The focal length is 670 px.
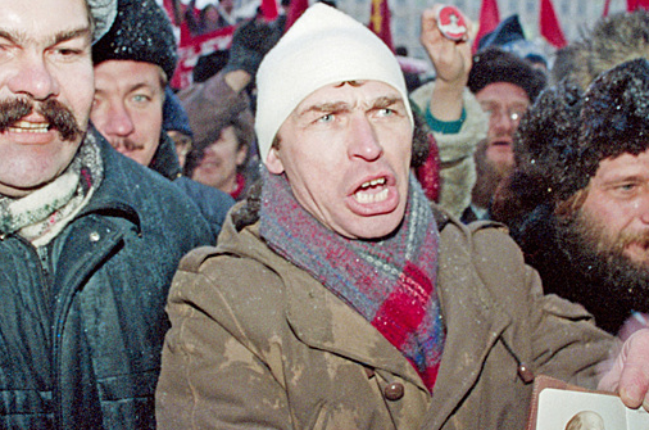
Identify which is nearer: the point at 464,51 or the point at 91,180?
the point at 91,180

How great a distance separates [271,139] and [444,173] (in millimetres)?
1564

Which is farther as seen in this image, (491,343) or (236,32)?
(236,32)

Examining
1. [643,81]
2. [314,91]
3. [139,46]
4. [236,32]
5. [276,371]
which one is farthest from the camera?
[236,32]

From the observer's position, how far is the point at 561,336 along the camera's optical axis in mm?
1921

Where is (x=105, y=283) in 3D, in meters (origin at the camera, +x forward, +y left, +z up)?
(1.89, 0.62, -0.19)

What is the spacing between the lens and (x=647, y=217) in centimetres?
232

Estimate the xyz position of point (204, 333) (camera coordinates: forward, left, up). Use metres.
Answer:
(1.60, 0.29, -0.28)

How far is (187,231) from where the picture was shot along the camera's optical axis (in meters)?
2.19

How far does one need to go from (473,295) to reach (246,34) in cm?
328

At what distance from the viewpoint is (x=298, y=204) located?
192 cm

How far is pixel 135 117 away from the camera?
9.63 feet

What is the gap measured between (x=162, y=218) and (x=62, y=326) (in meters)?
0.50

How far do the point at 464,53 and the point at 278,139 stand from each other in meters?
1.50

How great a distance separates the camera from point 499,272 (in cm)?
193

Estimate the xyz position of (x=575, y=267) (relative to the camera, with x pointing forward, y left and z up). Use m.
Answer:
(2.42, -0.89, -0.19)

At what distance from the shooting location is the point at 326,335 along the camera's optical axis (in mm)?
1662

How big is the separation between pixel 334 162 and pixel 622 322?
1239 mm

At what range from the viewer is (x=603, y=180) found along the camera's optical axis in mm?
2385

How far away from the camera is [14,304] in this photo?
68.5 inches

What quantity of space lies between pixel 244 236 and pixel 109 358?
1.66 feet

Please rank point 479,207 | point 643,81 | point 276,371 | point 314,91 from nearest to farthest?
point 276,371, point 314,91, point 643,81, point 479,207

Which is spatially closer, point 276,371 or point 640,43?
point 276,371
